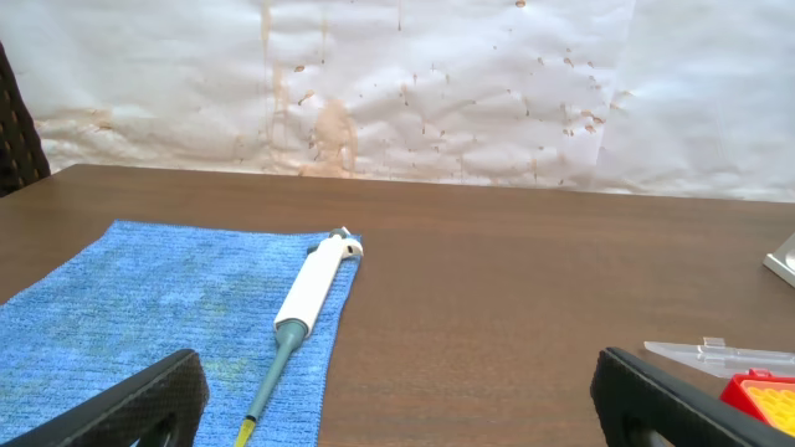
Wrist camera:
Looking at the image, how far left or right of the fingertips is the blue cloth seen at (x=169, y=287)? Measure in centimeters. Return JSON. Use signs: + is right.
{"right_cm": -22.5}
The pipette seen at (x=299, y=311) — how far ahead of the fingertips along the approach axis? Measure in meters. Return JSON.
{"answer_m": 0.193}
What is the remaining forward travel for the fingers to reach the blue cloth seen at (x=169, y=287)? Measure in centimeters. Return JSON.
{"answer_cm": 23.0}
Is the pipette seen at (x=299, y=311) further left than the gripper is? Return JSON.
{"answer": true}
